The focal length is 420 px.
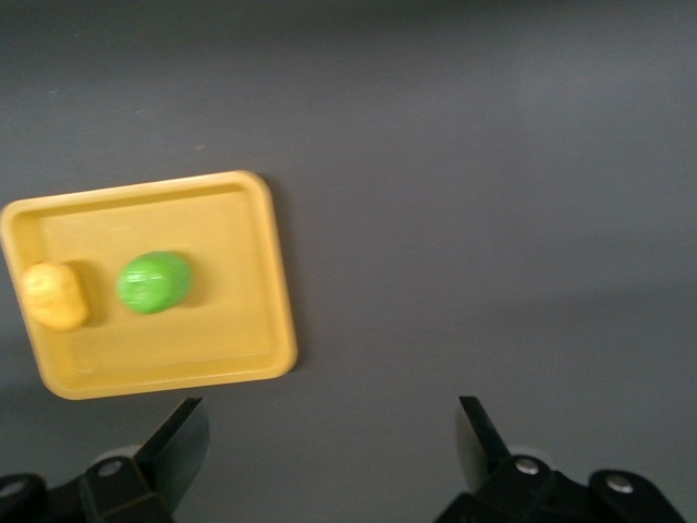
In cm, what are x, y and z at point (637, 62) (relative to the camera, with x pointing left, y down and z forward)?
(-33.5, -23.5, 48.8)

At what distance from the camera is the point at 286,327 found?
1.726 ft

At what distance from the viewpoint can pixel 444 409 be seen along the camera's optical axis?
0.577m

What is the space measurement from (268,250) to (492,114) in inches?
12.34

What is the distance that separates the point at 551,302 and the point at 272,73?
45.0 cm

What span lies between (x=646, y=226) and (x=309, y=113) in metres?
0.442

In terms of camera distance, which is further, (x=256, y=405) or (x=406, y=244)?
(x=256, y=405)

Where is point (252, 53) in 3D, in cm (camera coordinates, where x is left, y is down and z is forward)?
(11.6, -24.4, 48.8)

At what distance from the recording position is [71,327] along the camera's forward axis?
1.701 ft

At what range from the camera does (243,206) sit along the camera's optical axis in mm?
523

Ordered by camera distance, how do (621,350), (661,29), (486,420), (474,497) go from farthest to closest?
(621,350), (661,29), (486,420), (474,497)

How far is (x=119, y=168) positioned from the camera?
51.5 centimetres

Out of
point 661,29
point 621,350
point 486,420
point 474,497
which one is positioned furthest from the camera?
point 621,350

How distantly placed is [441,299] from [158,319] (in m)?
0.372

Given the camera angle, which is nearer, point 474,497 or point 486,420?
point 474,497

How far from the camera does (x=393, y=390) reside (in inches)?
22.52

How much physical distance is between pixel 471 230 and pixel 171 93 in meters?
0.399

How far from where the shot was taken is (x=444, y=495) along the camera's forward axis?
1.983 feet

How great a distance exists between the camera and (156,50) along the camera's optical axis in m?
0.488

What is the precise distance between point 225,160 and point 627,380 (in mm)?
604

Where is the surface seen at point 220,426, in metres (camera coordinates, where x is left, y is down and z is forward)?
(0.182, 0.228, 0.584)

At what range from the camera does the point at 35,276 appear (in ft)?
1.596

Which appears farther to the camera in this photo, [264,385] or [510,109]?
[264,385]
